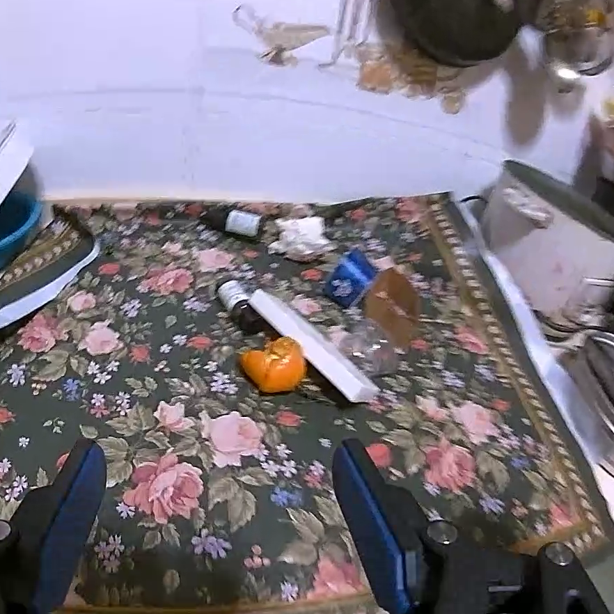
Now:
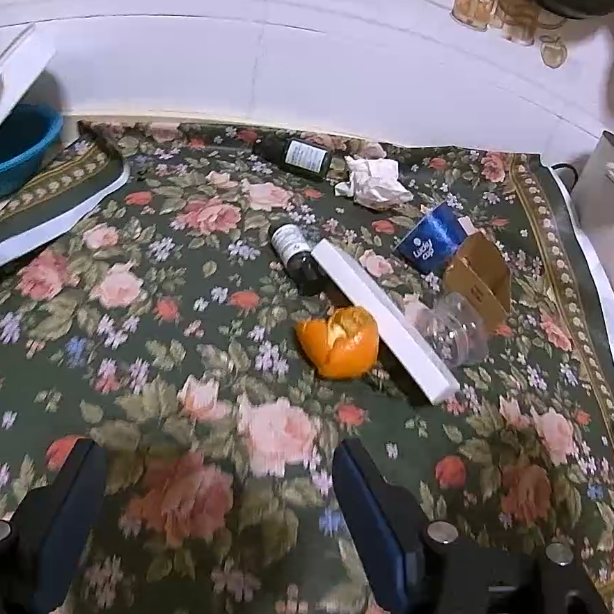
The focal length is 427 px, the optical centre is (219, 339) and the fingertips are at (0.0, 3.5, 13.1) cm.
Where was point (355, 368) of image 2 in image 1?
[287, 384]
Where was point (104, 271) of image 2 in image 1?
[87, 328]
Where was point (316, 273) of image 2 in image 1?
[253, 317]
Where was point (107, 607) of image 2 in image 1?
[114, 572]
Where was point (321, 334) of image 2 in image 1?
[259, 361]
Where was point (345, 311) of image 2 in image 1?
[276, 342]
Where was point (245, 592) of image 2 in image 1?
[219, 552]
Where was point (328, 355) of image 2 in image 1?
[265, 375]
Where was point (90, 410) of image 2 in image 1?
[87, 430]
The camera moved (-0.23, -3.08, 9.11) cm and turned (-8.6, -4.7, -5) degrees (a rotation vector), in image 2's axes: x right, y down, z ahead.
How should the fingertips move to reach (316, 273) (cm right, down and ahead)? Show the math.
Same point in image 1: (253, 317)
Lens distortion: too large to triangulate
Depth ≈ 33.5 cm
Right of the camera ≈ 7.8 cm
Down from the camera ≈ -5.3 cm
From the fingertips = (right, down, depth) − fingertips = (7.8, -5.3, 33.5) − (0.0, 3.5, 13.1) = (7.8, -8.8, 20.4) cm
Between the fingers? no
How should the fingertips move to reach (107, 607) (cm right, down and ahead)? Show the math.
Same point in image 1: (114, 572)
Lens distortion: too large to triangulate
Depth ≈ 19.4 cm
Right of the camera ≈ -6.1 cm
Down from the camera ≈ 14.7 cm
From the fingertips = (right, down, depth) − fingertips = (-6.1, 14.7, 19.4) − (0.0, 3.5, 13.1) = (-6.1, 11.2, 6.3) cm
Between the fingers? no
